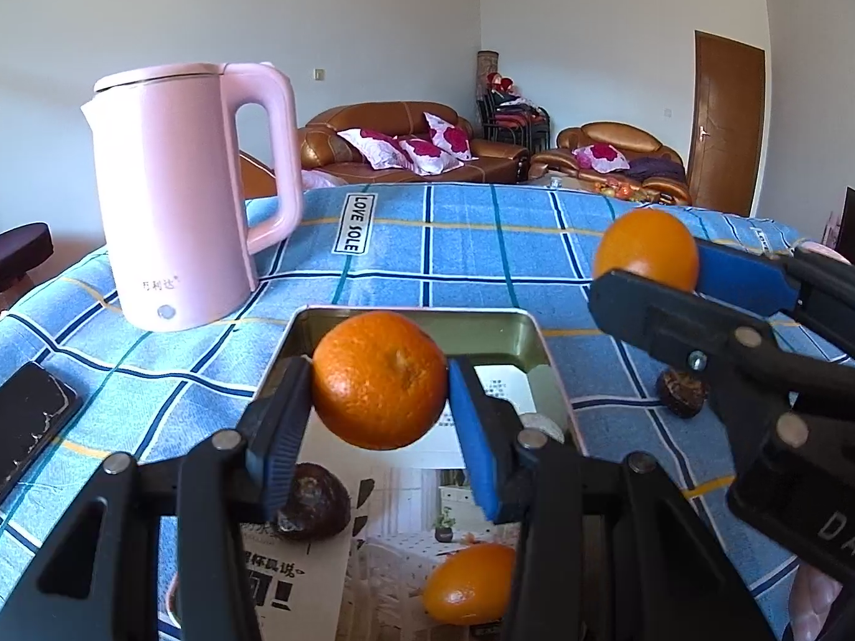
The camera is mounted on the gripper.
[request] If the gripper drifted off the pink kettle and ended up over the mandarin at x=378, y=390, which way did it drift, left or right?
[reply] right
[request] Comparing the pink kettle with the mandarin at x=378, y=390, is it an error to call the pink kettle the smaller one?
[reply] yes
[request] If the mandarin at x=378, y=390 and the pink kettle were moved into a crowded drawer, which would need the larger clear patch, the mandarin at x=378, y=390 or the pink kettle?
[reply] the pink kettle
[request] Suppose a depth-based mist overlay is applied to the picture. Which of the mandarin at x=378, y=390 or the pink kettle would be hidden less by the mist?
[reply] the mandarin
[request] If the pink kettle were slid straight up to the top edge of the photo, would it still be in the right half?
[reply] no
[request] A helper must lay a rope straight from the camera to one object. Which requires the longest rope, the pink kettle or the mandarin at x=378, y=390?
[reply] the pink kettle
